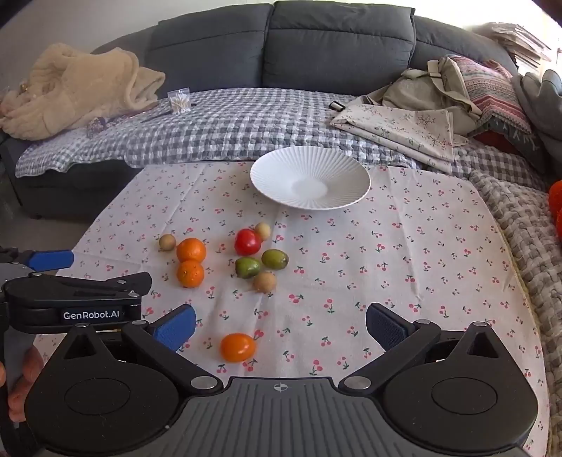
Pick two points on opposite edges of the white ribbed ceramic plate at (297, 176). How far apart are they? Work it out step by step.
Real size ≈ 19.5 cm
Edge pixels: (250, 178), (370, 178)
Apparent size = 370 - 250 = 120 px
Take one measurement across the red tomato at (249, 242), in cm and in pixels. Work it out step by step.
Real size ≈ 3.7 cm
Edge pixels: (234, 242), (261, 242)
Apparent size = 261 - 234 = 27 px
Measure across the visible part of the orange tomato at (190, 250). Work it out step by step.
Real size ≈ 3.0 cm
Edge pixels: (190, 259), (191, 237)
Apparent size = √((191 - 190)² + (259 - 237)²) = 22 px
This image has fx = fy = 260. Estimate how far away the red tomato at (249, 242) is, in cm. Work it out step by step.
Depth = focal length × real size / apparent size = 260 × 3.7 / 27 = 35.6 cm
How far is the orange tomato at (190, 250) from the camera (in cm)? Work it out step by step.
Depth = focal length × real size / apparent size = 260 × 3.0 / 22 = 35.5 cm
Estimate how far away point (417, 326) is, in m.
0.085
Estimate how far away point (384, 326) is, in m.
0.104
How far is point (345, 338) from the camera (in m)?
0.267
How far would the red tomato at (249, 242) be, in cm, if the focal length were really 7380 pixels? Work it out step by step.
Depth = focal length × real size / apparent size = 7380 × 3.7 / 27 = 1011.3 cm
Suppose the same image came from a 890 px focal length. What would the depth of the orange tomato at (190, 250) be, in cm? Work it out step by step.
Depth = focal length × real size / apparent size = 890 × 3.0 / 22 = 121.4 cm
